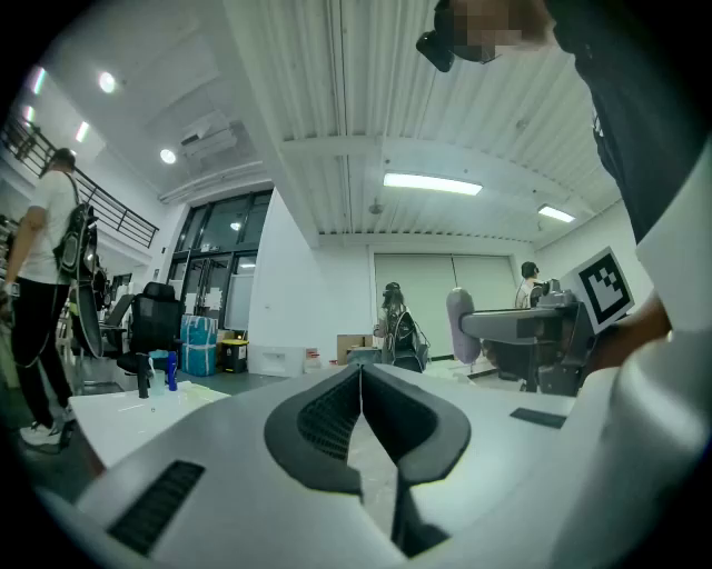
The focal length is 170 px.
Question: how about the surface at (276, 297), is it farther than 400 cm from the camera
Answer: No.

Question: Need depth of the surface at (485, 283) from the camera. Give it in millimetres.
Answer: ~3189 mm.

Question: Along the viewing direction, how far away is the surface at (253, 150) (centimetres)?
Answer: ~319.1 cm.

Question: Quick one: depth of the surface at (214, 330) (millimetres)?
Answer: ~2042 mm.

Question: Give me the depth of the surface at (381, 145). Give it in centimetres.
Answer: ~126.5 cm.

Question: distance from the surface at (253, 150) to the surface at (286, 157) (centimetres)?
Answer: ~338.4 cm.

